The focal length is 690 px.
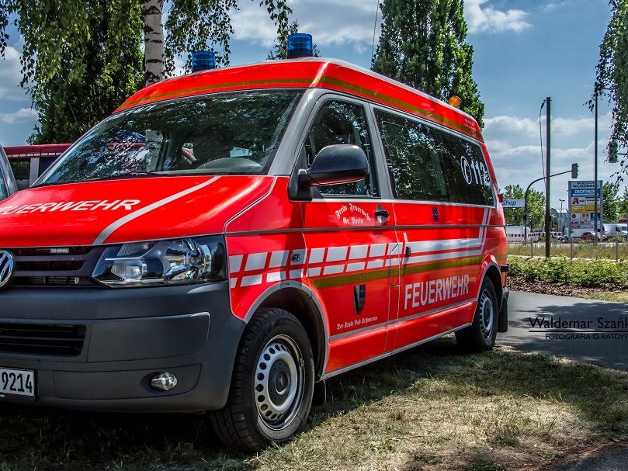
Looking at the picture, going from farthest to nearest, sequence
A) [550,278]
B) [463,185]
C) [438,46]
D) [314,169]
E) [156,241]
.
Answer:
1. [438,46]
2. [550,278]
3. [463,185]
4. [314,169]
5. [156,241]

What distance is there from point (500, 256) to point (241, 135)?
409cm

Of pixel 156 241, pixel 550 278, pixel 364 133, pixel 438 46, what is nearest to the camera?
pixel 156 241

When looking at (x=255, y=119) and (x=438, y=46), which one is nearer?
(x=255, y=119)

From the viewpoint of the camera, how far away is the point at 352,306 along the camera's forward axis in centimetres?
438

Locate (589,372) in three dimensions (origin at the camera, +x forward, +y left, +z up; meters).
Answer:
(5.93, -2.35, -1.16)

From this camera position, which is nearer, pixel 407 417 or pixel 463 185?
pixel 407 417

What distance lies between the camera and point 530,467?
11.6 ft

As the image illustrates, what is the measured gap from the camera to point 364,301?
4.50 m

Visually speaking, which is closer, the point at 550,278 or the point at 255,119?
the point at 255,119

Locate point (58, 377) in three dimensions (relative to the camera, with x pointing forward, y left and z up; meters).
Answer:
(3.19, 1.20, -0.67)

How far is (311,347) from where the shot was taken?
4091mm

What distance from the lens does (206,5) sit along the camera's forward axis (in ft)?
40.3

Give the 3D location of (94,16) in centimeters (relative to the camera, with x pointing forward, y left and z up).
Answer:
(1165, 375, 374)

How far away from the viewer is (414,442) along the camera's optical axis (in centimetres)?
392

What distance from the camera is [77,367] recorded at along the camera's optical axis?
10.3 feet

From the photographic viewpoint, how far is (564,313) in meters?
10.9

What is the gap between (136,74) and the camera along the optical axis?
22307 millimetres

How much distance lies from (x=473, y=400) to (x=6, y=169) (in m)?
5.17

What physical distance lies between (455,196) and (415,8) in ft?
100

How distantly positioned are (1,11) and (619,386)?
9.13 metres

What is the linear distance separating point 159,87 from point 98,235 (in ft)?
6.89

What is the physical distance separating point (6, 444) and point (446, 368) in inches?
146
